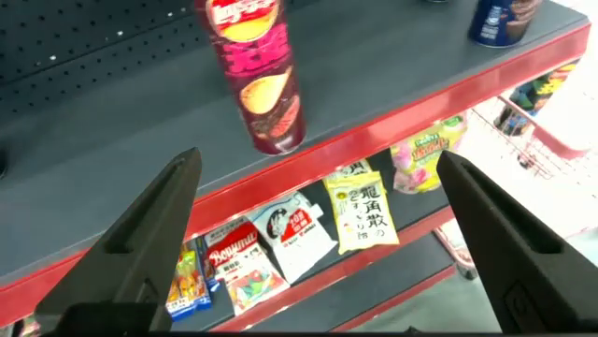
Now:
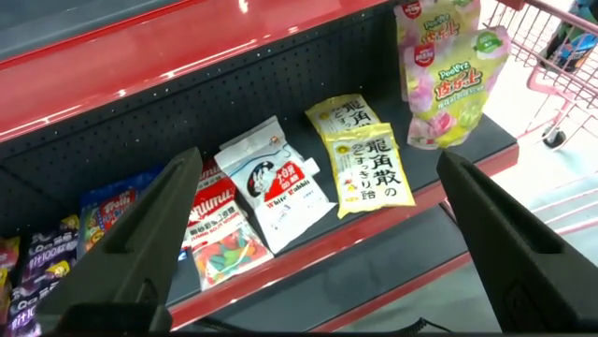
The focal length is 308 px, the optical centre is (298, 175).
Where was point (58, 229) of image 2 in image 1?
hidden
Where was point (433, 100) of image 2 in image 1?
[411, 161]
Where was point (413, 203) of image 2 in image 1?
[397, 242]
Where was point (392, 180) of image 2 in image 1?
[381, 222]
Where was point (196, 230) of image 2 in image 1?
[228, 267]
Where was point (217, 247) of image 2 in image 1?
[245, 280]
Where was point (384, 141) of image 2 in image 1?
[374, 188]
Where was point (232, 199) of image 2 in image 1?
[255, 242]
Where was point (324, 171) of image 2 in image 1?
[327, 215]
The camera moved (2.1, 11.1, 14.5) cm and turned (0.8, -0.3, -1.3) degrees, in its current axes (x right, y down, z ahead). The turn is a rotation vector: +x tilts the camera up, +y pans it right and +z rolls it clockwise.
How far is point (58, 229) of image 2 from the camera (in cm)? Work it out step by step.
Match in image 1: hidden, so can't triangulate
Estimated depth ≈ 59.8 cm
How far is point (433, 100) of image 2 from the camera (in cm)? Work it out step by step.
Match in image 1: (411, 161)
Lens distortion: small
Corrected for the turn = (411, 161) rotated by (-0.8, 0.3, 1.3) degrees = (413, 168)
Disparity in y = 168 - 100 = 68 px
Pixels from centre = 168 - 175 = -7 px
Depth = (focal length · move down - pixels from centre · move ahead) / disparity = (308 · 11.1 - (-7) · 14.5) / 68 = (3418.8 - (-101.5)) / 68 = 3520.3 / 68 = 51.8 cm
